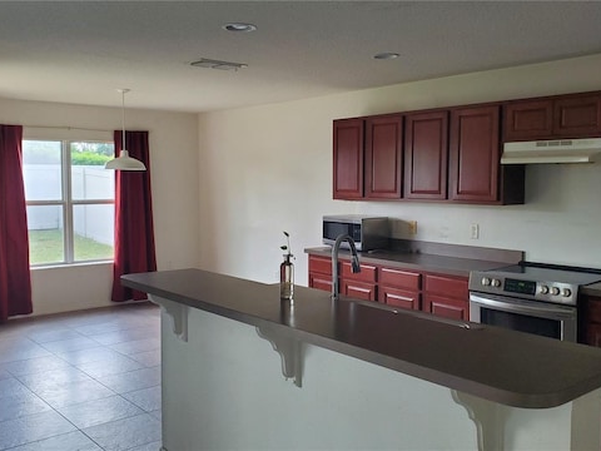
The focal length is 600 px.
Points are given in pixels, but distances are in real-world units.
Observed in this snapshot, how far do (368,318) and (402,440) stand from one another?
1.43ft

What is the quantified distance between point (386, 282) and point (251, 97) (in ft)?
8.42

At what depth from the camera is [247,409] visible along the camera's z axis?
277cm

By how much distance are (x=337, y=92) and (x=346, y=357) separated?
157 inches

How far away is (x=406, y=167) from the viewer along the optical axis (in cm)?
501

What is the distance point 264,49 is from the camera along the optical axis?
12.7ft

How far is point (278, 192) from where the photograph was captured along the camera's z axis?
677cm

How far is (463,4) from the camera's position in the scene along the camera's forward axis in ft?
9.46

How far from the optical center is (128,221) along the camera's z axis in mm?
7481

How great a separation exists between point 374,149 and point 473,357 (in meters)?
3.70

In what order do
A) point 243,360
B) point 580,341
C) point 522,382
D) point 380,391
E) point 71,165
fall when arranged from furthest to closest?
point 71,165 → point 580,341 → point 243,360 → point 380,391 → point 522,382

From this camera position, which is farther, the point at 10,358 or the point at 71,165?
the point at 71,165

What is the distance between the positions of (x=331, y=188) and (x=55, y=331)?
10.7ft

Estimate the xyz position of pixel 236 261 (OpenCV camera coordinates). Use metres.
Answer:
(-0.82, 0.45, 7.60)

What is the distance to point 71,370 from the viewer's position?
16.4 feet

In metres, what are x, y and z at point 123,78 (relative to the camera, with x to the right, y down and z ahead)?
(-1.51, -1.26, 5.11)

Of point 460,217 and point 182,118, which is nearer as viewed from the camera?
point 460,217

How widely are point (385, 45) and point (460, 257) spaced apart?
202cm

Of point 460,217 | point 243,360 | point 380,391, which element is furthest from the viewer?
point 460,217

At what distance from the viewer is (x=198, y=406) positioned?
310cm

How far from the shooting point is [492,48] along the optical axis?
12.6ft

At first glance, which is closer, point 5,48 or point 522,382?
point 522,382

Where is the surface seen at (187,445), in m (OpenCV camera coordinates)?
(-0.61, 1.18, 3.20)
